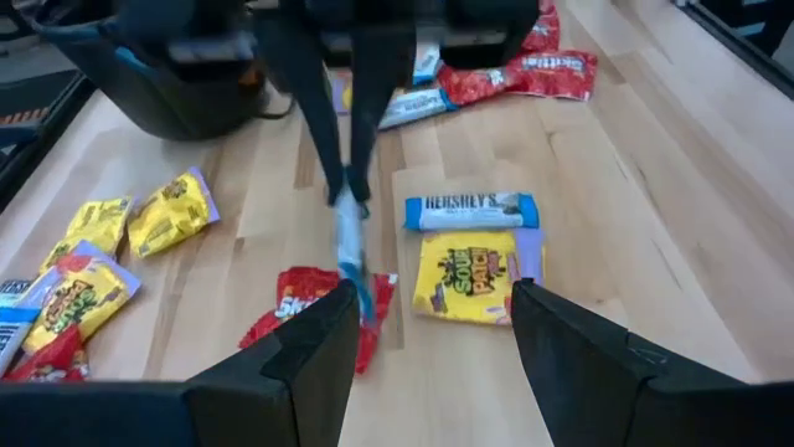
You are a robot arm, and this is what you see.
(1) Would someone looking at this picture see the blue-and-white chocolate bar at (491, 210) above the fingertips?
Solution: yes
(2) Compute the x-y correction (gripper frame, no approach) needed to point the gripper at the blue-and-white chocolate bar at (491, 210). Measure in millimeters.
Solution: right 53 mm and down 30 mm
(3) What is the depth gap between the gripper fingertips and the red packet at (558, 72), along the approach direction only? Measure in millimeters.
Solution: 300 mm
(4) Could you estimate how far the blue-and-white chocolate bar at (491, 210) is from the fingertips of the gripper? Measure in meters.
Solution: 0.184 m
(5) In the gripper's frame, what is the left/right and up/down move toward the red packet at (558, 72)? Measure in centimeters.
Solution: right 13.5 cm and up 6.4 cm
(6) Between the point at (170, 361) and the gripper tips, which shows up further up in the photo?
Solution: the gripper tips
